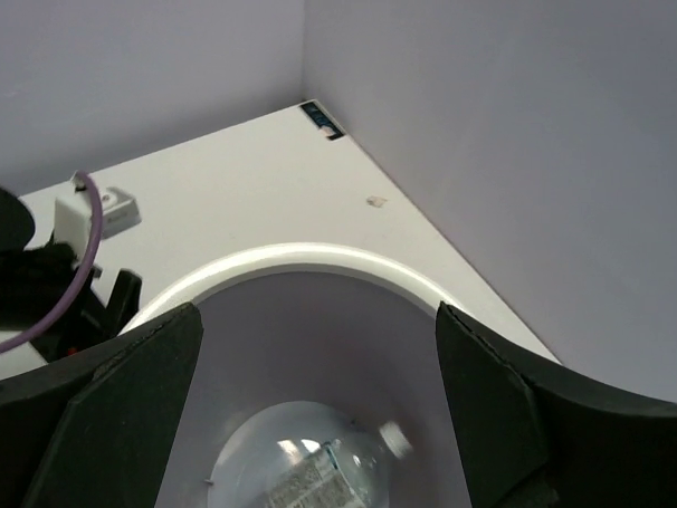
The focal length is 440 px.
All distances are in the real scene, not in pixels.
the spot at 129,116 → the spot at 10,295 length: 46.1 centimetres.
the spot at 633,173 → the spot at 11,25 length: 70.6 centimetres.
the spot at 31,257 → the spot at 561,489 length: 38.2 centimetres.
